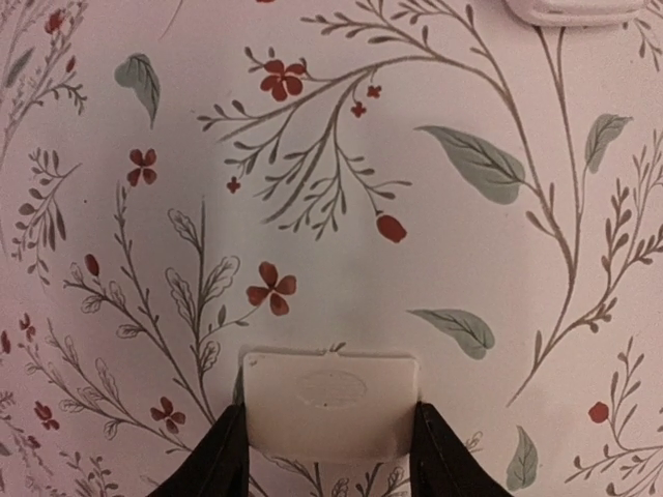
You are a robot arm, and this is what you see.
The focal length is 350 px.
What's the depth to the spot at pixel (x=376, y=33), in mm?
Estimated at 85 mm.
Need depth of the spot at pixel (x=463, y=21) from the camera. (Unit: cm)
Maybe 8.2 cm.
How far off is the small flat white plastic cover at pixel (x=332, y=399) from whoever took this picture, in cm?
The small flat white plastic cover at pixel (x=332, y=399) sits about 9.4 cm away.
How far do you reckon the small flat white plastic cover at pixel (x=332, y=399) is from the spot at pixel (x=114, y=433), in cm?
About 9.3 cm apart.
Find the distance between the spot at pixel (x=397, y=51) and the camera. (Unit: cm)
The camera is 8.5 cm from the spot at pixel (x=397, y=51).
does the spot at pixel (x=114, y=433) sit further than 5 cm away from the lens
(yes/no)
Yes.
